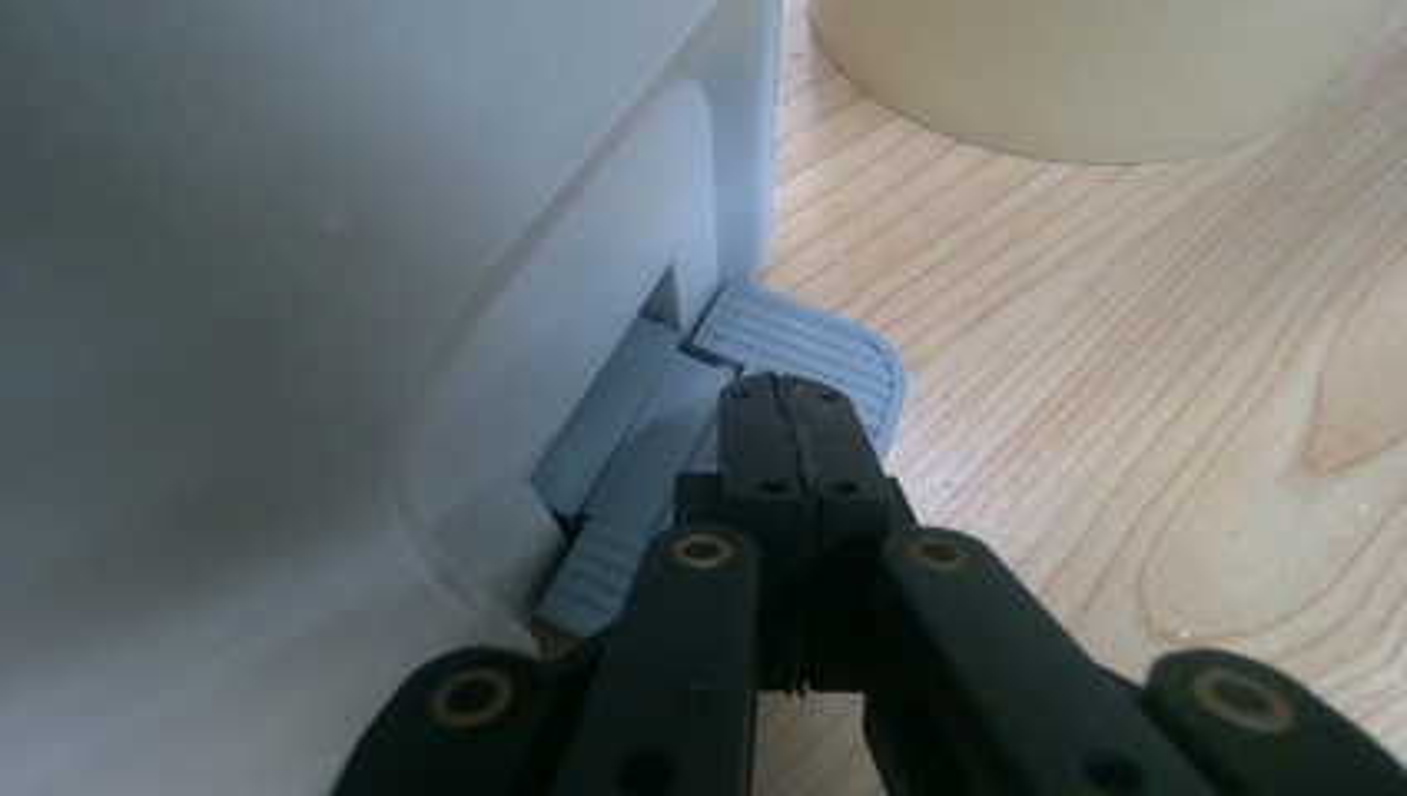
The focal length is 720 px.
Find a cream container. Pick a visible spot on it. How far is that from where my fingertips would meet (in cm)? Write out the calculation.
Where the fingertips would meet: pixel (769, 439), depth ≈ 11.2 cm
Cream container: pixel (1076, 64), depth ≈ 13.6 cm
Forward = object depth - fingertip depth = 13.6 - 11.2 = 2.4 cm
Right of the fingertips ≈ 6.1 cm
Down from the fingertips ≈ -7.0 cm
Distance = sqrt(forward^2 + right^2 + down^2) = sqrt(2.4^2 + 6.1^2 + (-7.0)^2) = 9.6 cm
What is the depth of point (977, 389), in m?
0.129
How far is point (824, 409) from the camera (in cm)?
9.4
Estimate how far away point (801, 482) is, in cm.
7.9
